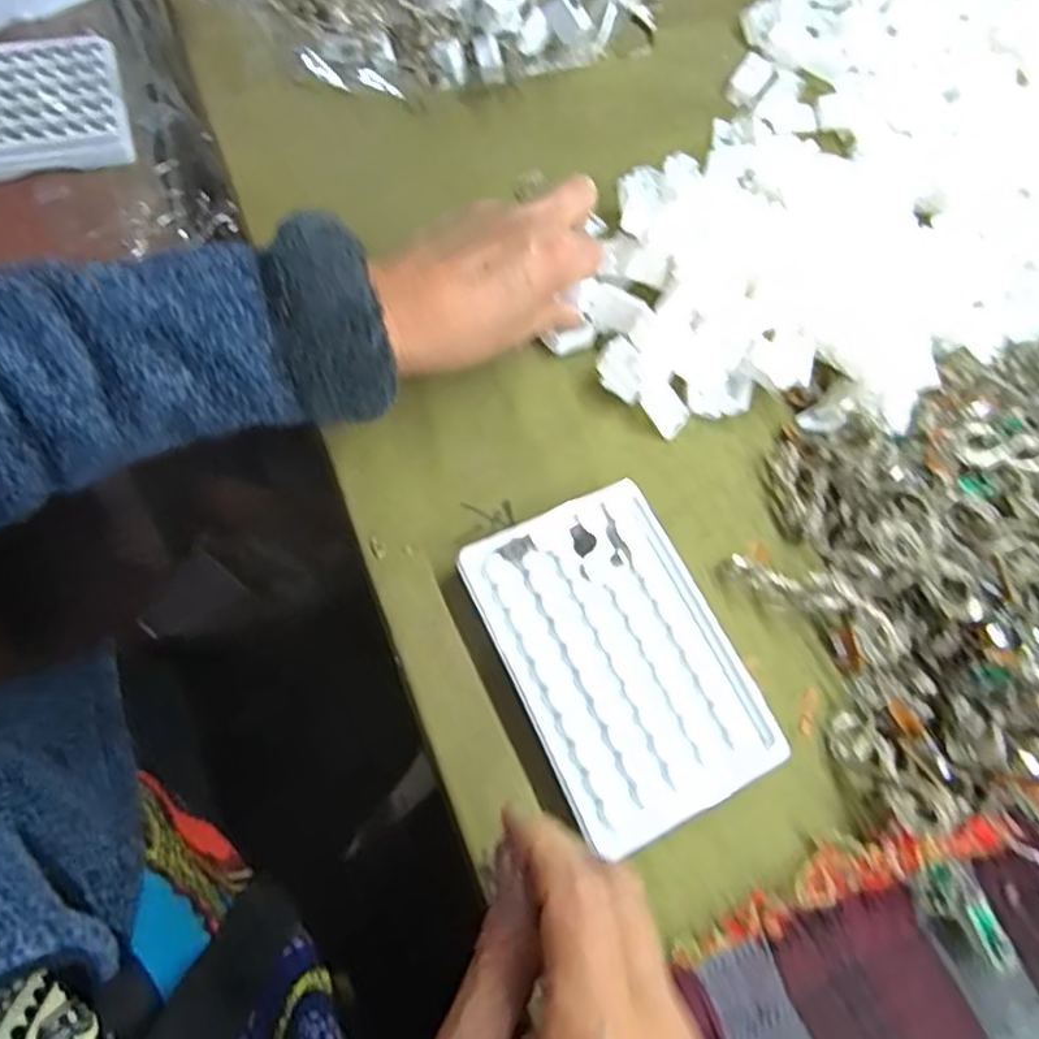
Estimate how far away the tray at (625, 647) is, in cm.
33.9
